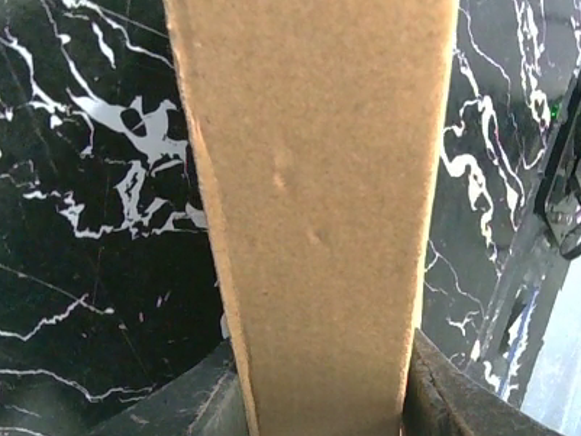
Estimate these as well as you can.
I'm checking: the spot at (244, 209) further than 200 millimeters from the camera? -> No
So how far away from us is the spot at (222, 423) in this picture? -> About 89 millimeters
the camera and the spot at (112, 161) more than 300 millimeters apart? -> No
Farther one, the spot at (248, 39) or the spot at (106, 371)? -> The spot at (106, 371)
What is the depth value of the spot at (416, 365)? -> About 109 millimeters
